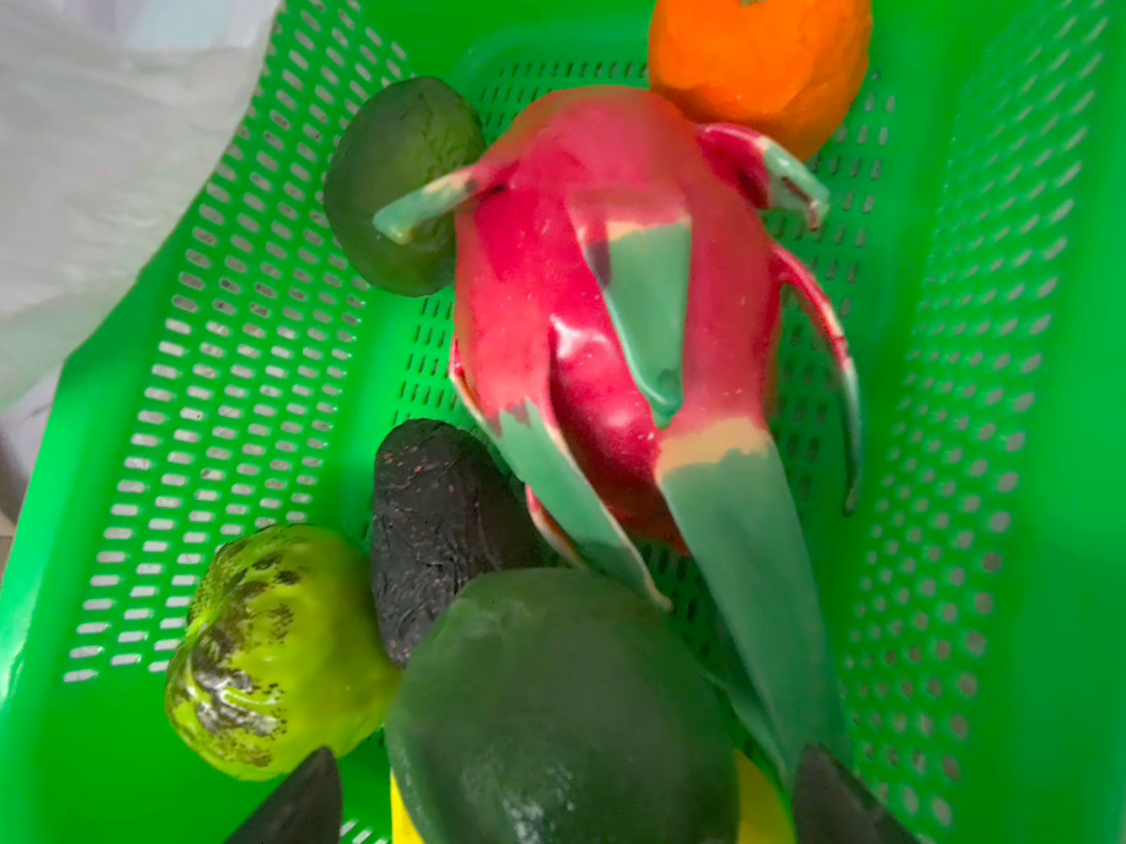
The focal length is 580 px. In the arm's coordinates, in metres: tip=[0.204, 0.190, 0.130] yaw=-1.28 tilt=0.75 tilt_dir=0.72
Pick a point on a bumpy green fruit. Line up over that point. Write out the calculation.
Bumpy green fruit: pixel (275, 650)
Going straight down, the gripper lands at: (561, 778)
Gap right in the picture ≈ -0.098 m
Gap up in the picture ≈ 0.011 m
Picture right, in the arm's axes = (cos(yaw), sin(yaw)) = (cos(-1.28), sin(-1.28)) = (0.287, -0.958)
Picture up, in the arm's axes = (-sin(yaw), cos(yaw)) = (0.958, 0.287)
Move = gap right × picture right + gap up × picture up = -0.098 × (0.287, -0.958) + 0.011 × (0.958, 0.287) = (-0.018, 0.097) m
Target = tip + move = (0.204, 0.190) + (-0.018, 0.097) = (0.186, 0.287) m
Length of the move = √((-0.018)² + 0.097²) = 0.099 m
Already lined up (within 0.02 m)? 0.099 ≥ 0.02, so no
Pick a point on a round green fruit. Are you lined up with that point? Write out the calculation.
Round green fruit: pixel (560, 741)
Going straight down, the gripper lands at: (561, 778)
Gap right in the picture ≈ -0.001 m
Gap up in the picture ≈ 0.004 m
Picture right, in the arm's axes = (cos(yaw), sin(yaw)) = (cos(-1.28), sin(-1.28)) = (0.287, -0.958)
Picture up, in the arm's axes = (-sin(yaw), cos(yaw)) = (0.958, 0.287)
Move = gap right × picture right + gap up × picture up = -0.001 × (0.287, -0.958) + 0.004 × (0.958, 0.287) = (0.004, 0.002) m
Target = tip + move = (0.204, 0.190) + (0.004, 0.002) = (0.208, 0.192) m
Length of the move = √(0.004² + 0.002²) = 0.004 m
Lined up (within 0.02 m)? 0.004 < 0.02, so yes
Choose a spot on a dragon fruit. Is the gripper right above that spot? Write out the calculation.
Dragon fruit: pixel (595, 290)
Going straight down, the gripper lands at: (561, 778)
Gap right in the picture ≈ 0.002 m
Gap up in the picture ≈ 0.086 m
Picture right, in the arm's axes = (cos(yaw), sin(yaw)) = (cos(-1.28), sin(-1.28)) = (0.287, -0.958)
Picture up, in the arm's axes = (-sin(yaw), cos(yaw)) = (0.958, 0.287)
Move = gap right × picture right + gap up × picture up = 0.002 × (0.287, -0.958) + 0.086 × (0.958, 0.287) = (0.083, 0.023) m
Target = tip + move = (0.204, 0.190) + (0.083, 0.023) = (0.287, 0.213) m
Length of the move = √(0.083² + 0.023²) = 0.086 m
Lined up (within 0.02 m)? 0.086 ≥ 0.02, so no
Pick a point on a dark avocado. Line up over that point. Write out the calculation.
Dark avocado: pixel (443, 516)
Going straight down, the gripper lands at: (561, 778)
Gap right in the picture ≈ -0.060 m
Gap up in the picture ≈ 0.046 m
Picture right, in the arm's axes = (cos(yaw), sin(yaw)) = (cos(-1.28), sin(-1.28)) = (0.287, -0.958)
Picture up, in the arm's axes = (-sin(yaw), cos(yaw)) = (0.958, 0.287)
Move = gap right × picture right + gap up × picture up = -0.060 × (0.287, -0.958) + 0.046 × (0.958, 0.287) = (0.027, 0.071) m
Target = tip + move = (0.204, 0.190) + (0.027, 0.071) = (0.231, 0.261) m
Length of the move = √(0.027² + 0.071²) = 0.076 m
Already lined up (within 0.02 m)? 0.076 ≥ 0.02, so no
